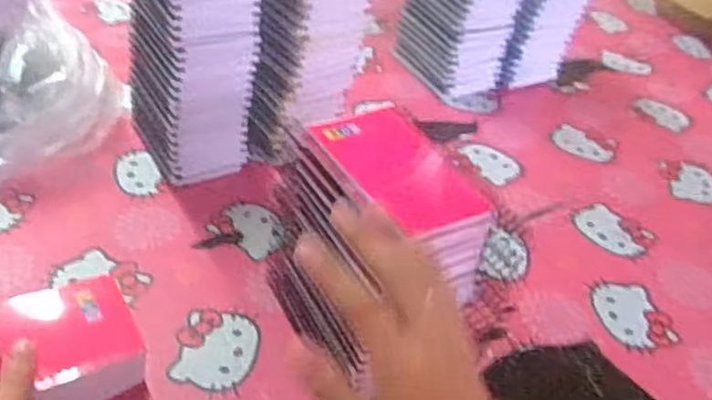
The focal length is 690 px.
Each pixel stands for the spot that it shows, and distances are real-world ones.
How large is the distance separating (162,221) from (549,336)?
0.40 metres

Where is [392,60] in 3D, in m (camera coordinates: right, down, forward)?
(0.052, -0.210, 1.047)

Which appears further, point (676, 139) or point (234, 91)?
point (676, 139)

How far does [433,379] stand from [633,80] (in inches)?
35.64

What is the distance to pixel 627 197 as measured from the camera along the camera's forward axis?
879 mm

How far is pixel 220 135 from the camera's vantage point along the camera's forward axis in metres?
0.74

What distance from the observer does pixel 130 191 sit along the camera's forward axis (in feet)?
2.40

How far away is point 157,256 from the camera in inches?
26.32

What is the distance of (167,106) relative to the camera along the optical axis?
27.48 inches

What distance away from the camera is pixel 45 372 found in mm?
458

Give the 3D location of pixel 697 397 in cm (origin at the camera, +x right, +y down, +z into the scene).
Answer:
(29.8, 17.3, 66.3)

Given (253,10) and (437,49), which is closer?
(253,10)

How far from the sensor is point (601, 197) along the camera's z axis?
866mm

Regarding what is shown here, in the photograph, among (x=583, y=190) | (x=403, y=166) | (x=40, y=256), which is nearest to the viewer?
(x=403, y=166)

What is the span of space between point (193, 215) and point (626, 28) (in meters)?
0.91

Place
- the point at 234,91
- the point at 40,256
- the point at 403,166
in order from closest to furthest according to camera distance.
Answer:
1. the point at 403,166
2. the point at 40,256
3. the point at 234,91

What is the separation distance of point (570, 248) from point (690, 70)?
0.55 m

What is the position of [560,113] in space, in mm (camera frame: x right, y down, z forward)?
(283, -123, 1011)

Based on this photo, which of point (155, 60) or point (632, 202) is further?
point (632, 202)

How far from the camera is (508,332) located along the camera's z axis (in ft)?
2.23

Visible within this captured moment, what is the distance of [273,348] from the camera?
60.8 cm

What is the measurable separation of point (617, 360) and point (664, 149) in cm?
43.4

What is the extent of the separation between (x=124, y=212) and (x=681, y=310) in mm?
573
